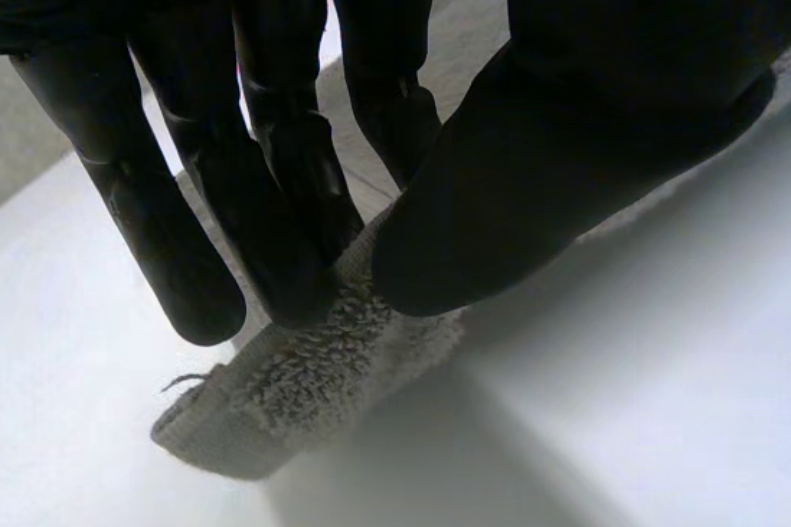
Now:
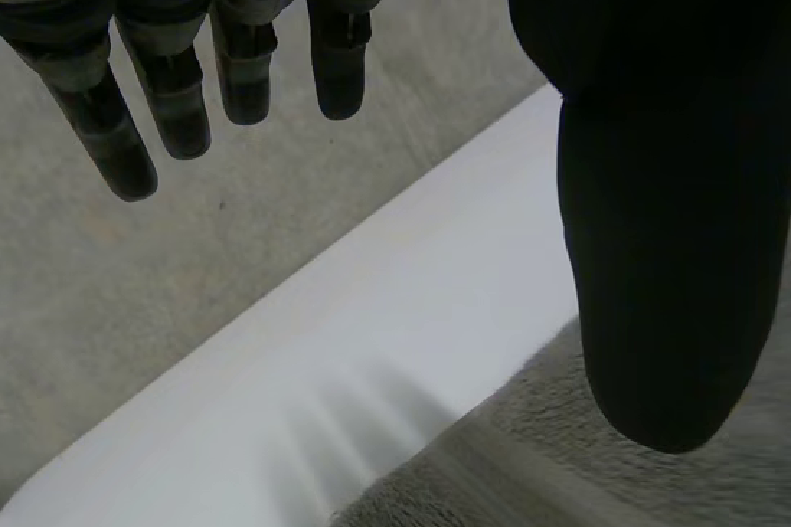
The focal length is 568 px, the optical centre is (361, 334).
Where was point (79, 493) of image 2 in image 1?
[5, 239]
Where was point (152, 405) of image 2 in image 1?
[58, 178]
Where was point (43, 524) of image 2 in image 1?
out of view
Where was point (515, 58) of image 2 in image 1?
out of view
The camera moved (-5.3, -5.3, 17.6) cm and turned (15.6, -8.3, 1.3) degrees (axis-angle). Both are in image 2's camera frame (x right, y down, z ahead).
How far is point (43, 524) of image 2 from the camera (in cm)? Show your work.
Match in image 1: out of view, so can't triangulate
Estimated depth ~ 44.1 cm
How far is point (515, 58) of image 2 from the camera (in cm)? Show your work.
Match in image 1: out of view, so can't triangulate
Estimated depth ~ 62.5 cm
